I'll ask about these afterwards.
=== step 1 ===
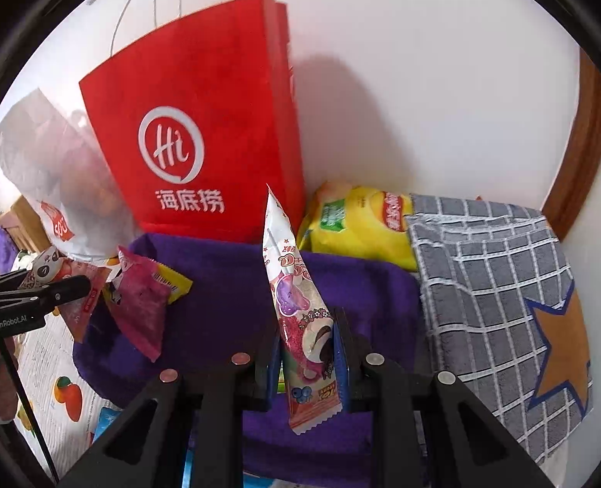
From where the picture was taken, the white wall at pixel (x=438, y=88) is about 21.0 cm away.
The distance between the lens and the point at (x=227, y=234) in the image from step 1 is 25.8 cm.
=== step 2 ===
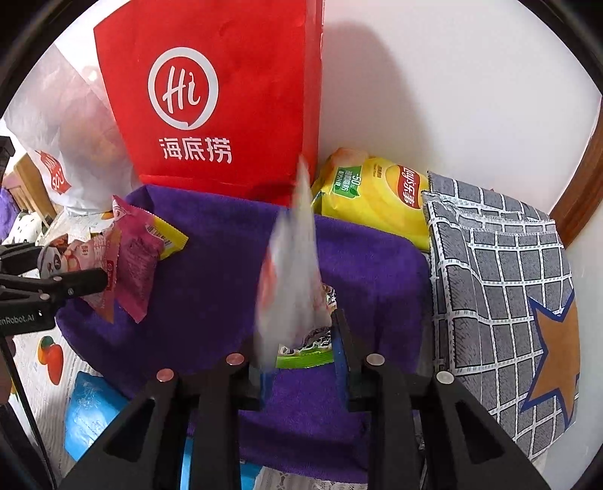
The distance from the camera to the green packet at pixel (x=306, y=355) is 15.9 cm.
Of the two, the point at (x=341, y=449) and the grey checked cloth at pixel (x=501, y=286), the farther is the grey checked cloth at pixel (x=501, y=286).
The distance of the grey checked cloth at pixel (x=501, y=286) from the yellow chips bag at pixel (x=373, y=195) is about 17.7 cm.
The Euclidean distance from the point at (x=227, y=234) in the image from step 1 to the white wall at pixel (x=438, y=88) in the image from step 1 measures 31.5 cm.
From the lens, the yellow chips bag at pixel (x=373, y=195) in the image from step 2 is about 22.7 cm away.
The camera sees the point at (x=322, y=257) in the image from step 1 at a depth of 24.1 cm.
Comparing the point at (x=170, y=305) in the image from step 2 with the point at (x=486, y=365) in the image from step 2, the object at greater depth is the point at (x=170, y=305) in the image from step 2.
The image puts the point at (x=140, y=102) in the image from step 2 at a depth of 14.9 cm.
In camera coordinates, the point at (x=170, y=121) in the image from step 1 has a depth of 16.7 cm.
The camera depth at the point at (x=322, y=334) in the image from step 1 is 9.7 cm.
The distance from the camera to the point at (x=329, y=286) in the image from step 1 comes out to 24.1 cm.
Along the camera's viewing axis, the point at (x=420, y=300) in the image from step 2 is 17.1 cm out.
